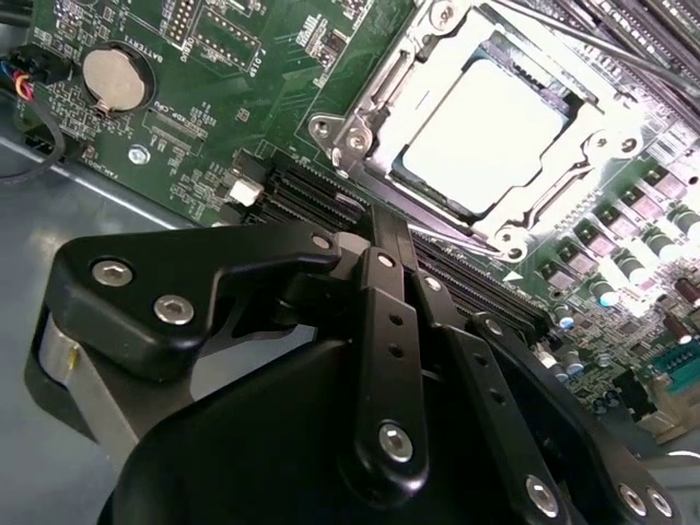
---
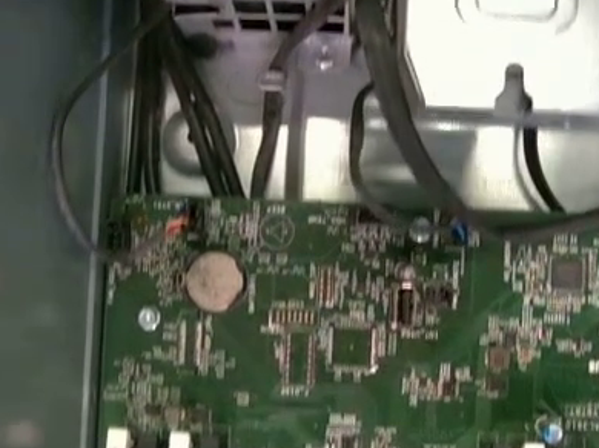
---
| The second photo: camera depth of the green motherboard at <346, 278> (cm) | 21.4 |
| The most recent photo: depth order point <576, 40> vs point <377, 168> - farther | point <377, 168> |
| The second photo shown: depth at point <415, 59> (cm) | 13.8 |
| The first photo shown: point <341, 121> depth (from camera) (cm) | 15.1 |
